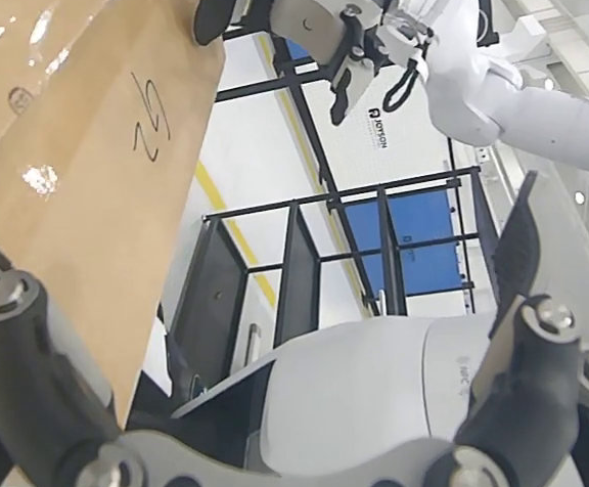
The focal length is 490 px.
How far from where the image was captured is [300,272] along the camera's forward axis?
1782 mm

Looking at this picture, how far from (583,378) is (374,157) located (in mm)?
3745

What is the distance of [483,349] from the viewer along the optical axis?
49.6 cm

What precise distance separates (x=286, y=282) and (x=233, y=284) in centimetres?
48.7

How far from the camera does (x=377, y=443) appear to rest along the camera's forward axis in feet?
1.630

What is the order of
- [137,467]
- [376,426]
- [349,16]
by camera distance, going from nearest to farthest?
[137,467], [349,16], [376,426]

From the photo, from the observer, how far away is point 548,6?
5101mm

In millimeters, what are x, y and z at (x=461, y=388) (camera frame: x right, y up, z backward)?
(155, -133, -482)

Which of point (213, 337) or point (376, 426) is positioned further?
point (213, 337)

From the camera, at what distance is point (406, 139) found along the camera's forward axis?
3.571 meters

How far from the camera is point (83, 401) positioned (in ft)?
0.243

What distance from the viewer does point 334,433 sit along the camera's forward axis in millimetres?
523

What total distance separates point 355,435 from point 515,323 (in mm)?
460

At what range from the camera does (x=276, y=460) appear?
0.548 meters

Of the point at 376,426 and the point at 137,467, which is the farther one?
the point at 376,426

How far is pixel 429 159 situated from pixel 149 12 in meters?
3.621

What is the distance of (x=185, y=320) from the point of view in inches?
67.45

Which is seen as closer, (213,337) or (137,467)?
(137,467)

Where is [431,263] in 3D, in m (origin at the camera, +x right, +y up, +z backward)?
(1.076, -0.152, -3.956)

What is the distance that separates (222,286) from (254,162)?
0.917 meters

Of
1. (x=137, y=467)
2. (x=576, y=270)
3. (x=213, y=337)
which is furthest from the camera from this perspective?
(x=213, y=337)

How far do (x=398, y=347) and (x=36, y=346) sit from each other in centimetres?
50.2

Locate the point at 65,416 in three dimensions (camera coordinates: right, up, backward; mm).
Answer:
(-31, -24, -70)
